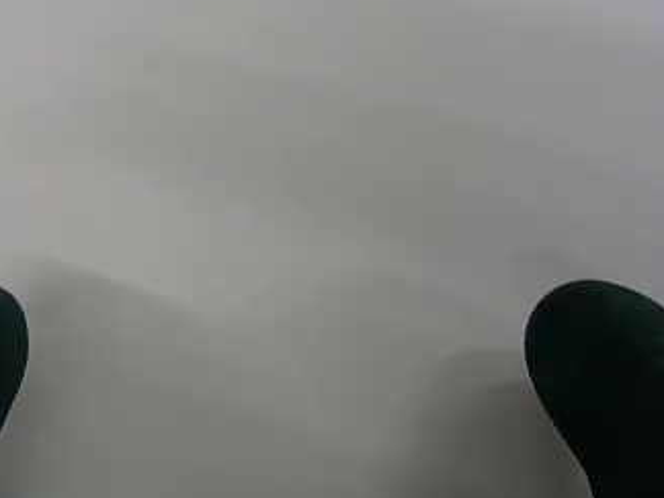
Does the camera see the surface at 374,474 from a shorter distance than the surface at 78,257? Yes
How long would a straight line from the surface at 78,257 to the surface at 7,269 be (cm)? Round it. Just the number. 1
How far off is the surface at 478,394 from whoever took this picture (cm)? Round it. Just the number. 11
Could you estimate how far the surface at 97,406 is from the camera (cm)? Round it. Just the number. 10
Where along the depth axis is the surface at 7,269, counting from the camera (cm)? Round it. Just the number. 12
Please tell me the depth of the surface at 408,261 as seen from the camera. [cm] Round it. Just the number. 12
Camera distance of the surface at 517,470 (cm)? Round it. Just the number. 10
